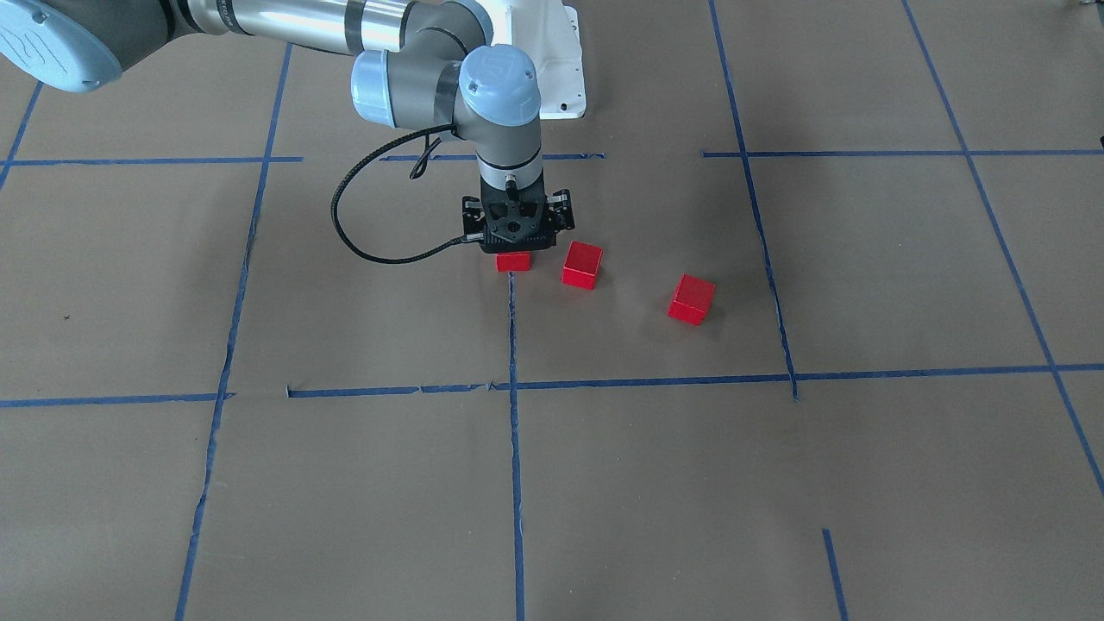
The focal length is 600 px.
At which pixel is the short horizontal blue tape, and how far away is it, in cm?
(166, 397), 80.9 cm
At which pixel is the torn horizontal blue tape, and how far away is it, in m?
(354, 392), 0.821 m
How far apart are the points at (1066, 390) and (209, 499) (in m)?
1.199
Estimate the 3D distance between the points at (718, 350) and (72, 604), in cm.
87.7
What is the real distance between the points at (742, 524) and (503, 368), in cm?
37.9
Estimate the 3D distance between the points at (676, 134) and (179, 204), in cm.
81.5
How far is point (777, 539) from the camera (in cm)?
76.2
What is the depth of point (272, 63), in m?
1.064
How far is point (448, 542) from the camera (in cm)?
74.8
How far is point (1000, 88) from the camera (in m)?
1.117
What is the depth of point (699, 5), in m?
1.164
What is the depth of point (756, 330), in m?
0.888
